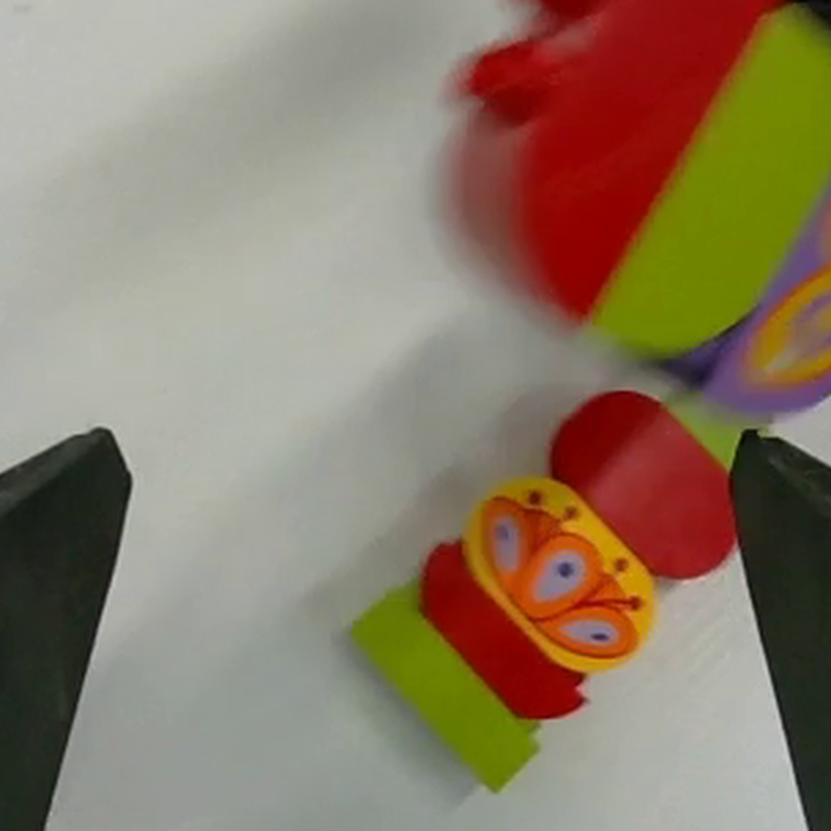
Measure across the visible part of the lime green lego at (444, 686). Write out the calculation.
Real span ≈ 6.1 cm
Edge pixels: (377, 606), (516, 771)
Span in pixels = √((516 − 377)² + (771 − 606)²) = 216 px
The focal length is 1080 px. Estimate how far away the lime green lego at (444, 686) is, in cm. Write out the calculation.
Distance from the camera = focal length × real span / span in pixels = 1080 × 6.1 / 216 = 30.5 cm
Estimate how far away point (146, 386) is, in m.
0.350
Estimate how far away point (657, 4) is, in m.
0.126
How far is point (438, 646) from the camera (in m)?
0.309
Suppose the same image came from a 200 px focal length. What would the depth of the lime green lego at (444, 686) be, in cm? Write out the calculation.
Distance from the camera = focal length × real span / span in pixels = 200 × 6.1 / 216 = 5.6 cm
